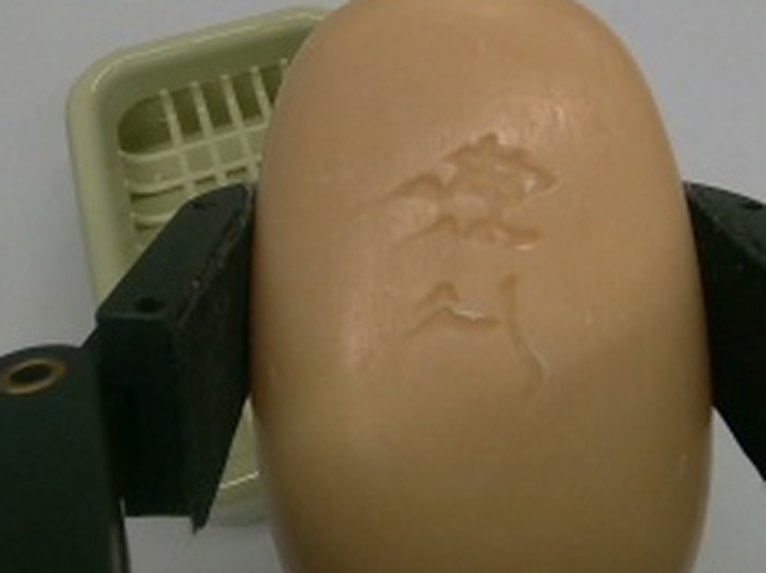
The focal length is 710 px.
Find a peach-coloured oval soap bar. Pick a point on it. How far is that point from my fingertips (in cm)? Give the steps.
Where the fingertips would meet: at (453, 240), depth ≈ 11.4 cm
Peach-coloured oval soap bar: at (482, 391), depth ≈ 7.2 cm
Ahead = object depth − fingertip depth = 7.2 − 11.4 = -4.2 cm
Right of the fingertips ≈ 0.0 cm
Down from the fingertips ≈ 1.3 cm
Straight-line distance = √(ahead² + right² + down²) = √((-4.2)² + 0.0² + 1.3²) = 4.4 cm
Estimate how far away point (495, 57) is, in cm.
8.5
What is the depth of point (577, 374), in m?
0.074
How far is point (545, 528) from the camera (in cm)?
7.1
